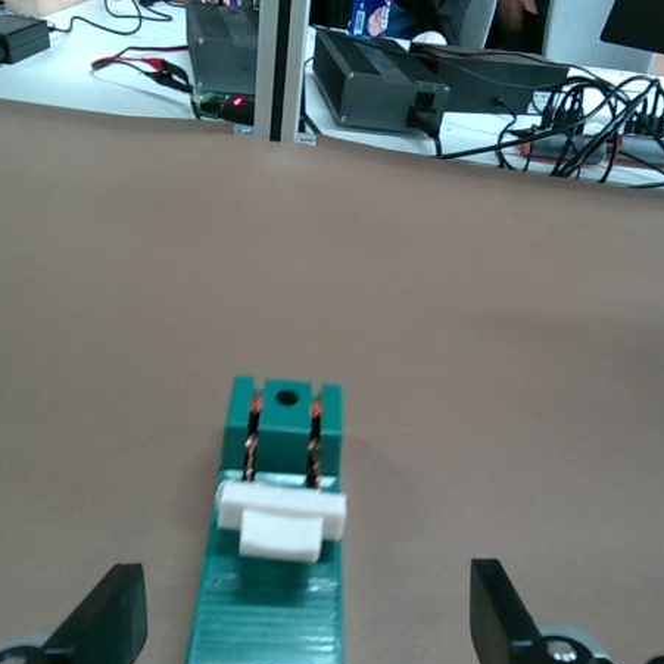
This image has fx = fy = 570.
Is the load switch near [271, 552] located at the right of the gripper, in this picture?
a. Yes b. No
b. No

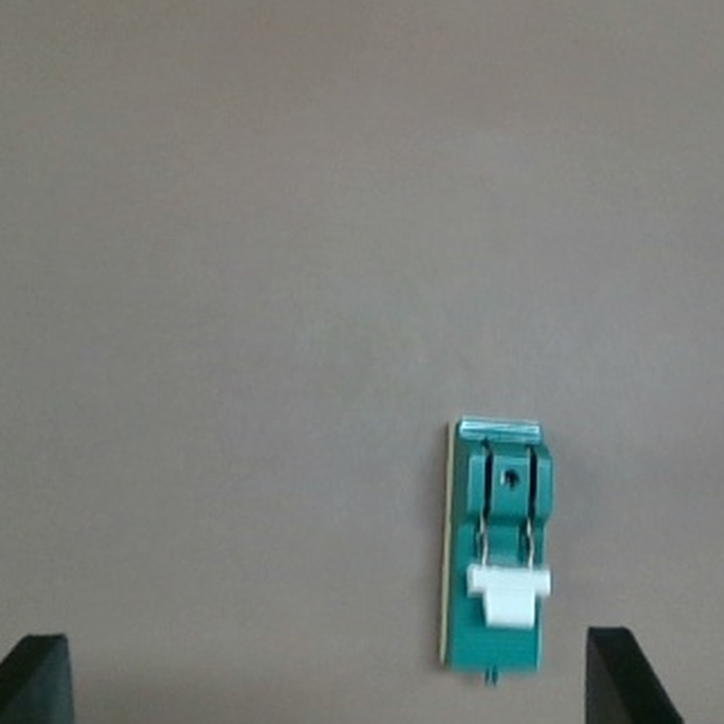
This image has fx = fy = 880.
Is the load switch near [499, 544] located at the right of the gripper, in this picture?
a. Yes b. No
a. Yes

